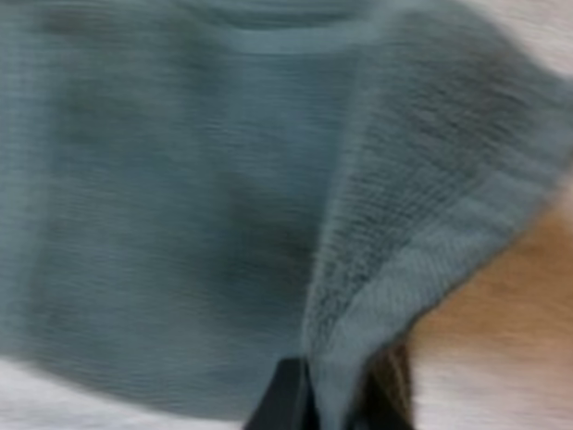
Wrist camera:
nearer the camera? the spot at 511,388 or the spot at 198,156 the spot at 198,156
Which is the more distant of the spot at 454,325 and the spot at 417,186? the spot at 454,325
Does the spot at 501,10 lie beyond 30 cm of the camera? no
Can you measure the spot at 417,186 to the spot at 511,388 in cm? 10.2 cm
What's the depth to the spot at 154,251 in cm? 16.3 cm
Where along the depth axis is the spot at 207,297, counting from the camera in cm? 16.4 cm
